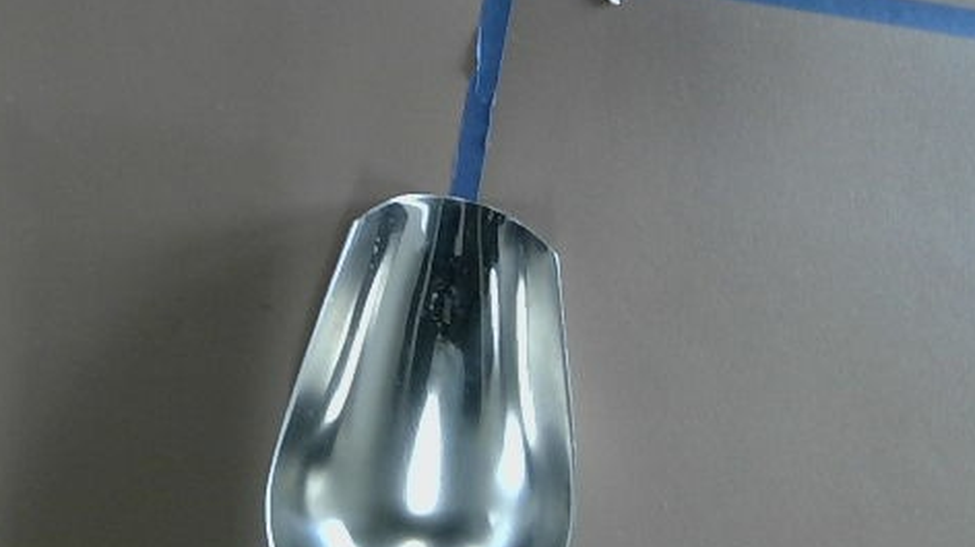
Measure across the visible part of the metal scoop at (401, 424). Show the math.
Real span ≈ 9.5 cm
Edge pixels: (294, 391), (572, 477)
Span in pixels = sqrt((572 - 294)^2 + (477 - 391)^2) = 291 px
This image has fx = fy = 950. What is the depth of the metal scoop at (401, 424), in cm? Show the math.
Depth = focal length * real span / span in pixels = 950 * 9.5 / 291 = 31.0 cm
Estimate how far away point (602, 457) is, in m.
0.337
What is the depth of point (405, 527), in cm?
31.2
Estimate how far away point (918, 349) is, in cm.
33.4
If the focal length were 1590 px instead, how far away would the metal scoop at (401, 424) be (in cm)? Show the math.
Depth = focal length * real span / span in pixels = 1590 * 9.5 / 291 = 51.9 cm
